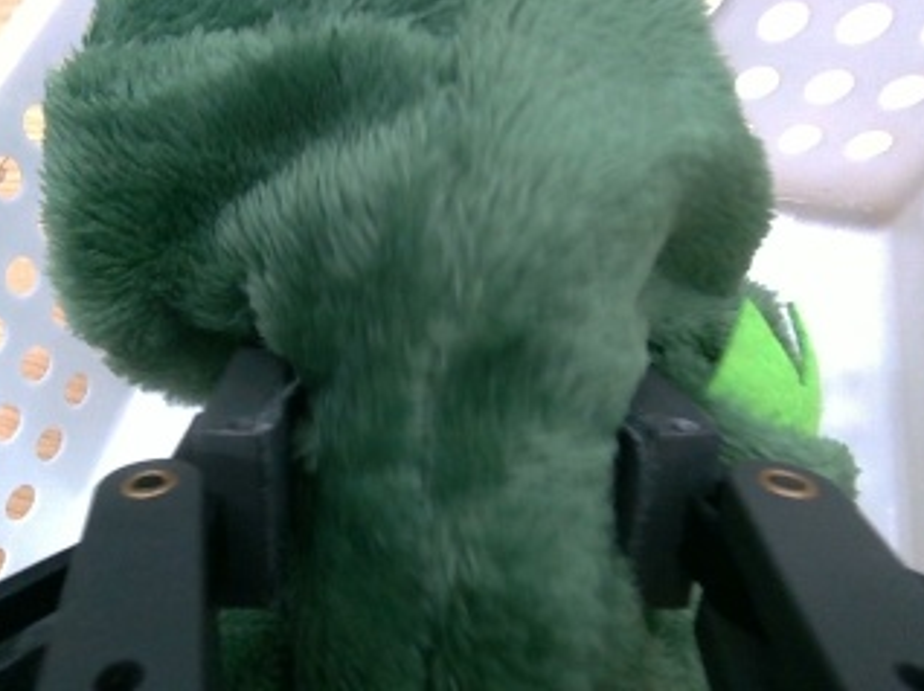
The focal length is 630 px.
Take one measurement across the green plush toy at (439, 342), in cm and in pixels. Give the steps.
Physical size ≈ 8.7 cm
Edge pixels: (91, 342), (722, 342)
Size in the image = 722 − 91 = 631 px
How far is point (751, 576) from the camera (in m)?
0.060
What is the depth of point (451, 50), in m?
0.072
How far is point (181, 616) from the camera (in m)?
0.051
